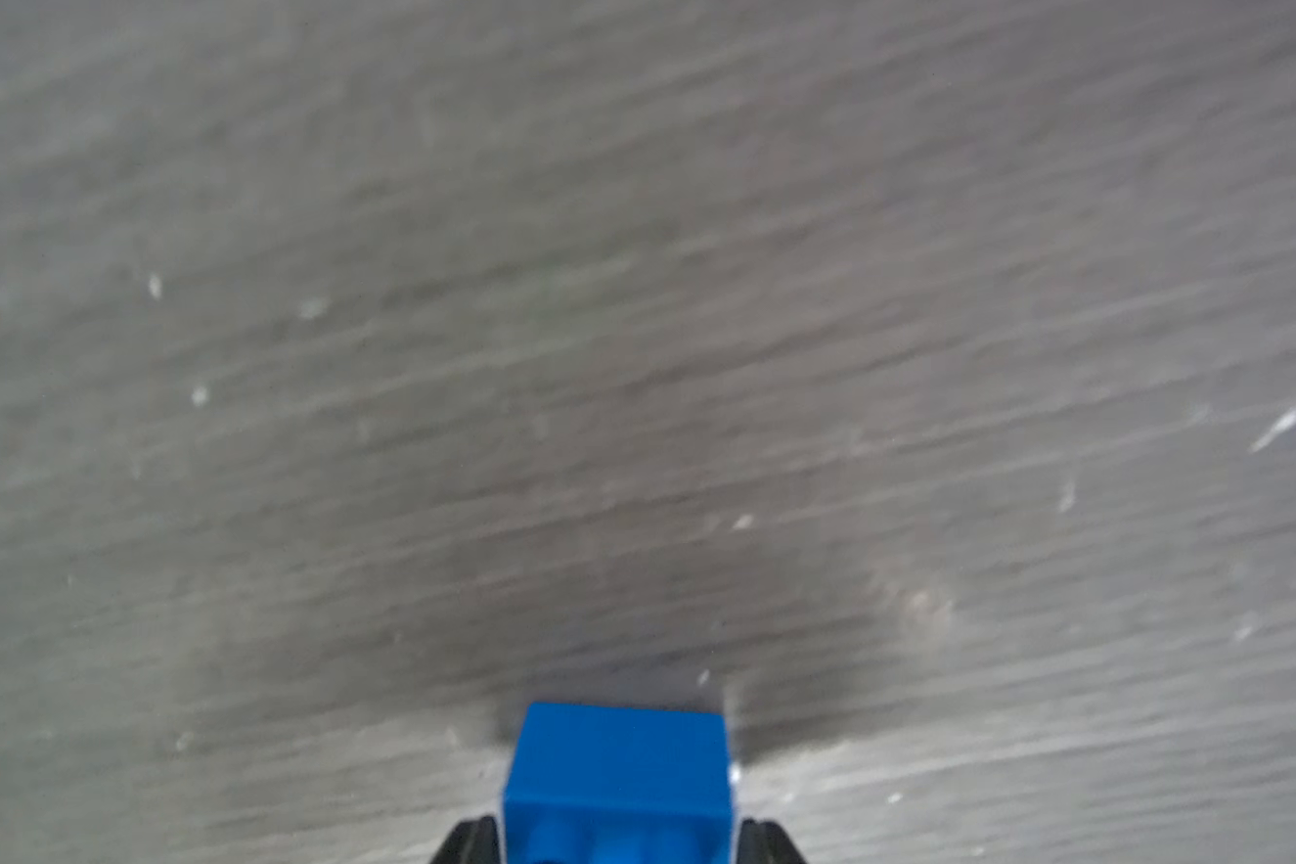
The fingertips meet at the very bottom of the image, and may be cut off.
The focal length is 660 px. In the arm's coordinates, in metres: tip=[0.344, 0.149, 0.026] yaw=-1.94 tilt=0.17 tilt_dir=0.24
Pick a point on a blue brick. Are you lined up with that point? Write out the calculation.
Blue brick: pixel (615, 800)
Going straight down, the gripper lands at: (643, 851)
Offset right in the picture ≈ -0.003 m
Offset up in the picture ≈ 0.012 m
Picture right, in the arm's axes = (cos(yaw), sin(yaw)) = (cos(-1.94), sin(-1.94)) = (-0.361, -0.933)
Picture up, in the arm's axes = (-sin(yaw), cos(yaw)) = (0.933, -0.361)
Move = offset right × picture right + offset up × picture up = -0.003 × (-0.361, -0.933) + 0.012 × (0.933, -0.361) = (0.012, -0.002) m
Goal = tip + move = (0.344, 0.149) + (0.012, -0.002) = (0.356, 0.147) m
Length of the move = √(0.012² + (-0.002)²) = 0.012 m
Lined up (within 0.02 m)? 0.012 < 0.02, so yes
